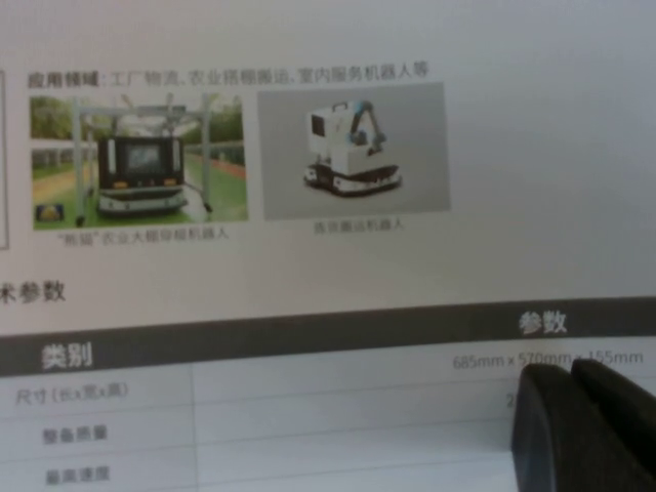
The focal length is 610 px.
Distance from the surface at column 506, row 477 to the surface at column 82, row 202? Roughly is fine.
9 centimetres

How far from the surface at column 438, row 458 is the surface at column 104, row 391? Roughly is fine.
6 centimetres

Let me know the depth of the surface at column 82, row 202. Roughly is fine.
12 centimetres

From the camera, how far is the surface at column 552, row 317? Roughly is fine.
12 centimetres

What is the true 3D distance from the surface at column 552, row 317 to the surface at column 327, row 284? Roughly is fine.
4 centimetres

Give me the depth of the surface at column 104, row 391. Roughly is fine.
11 centimetres

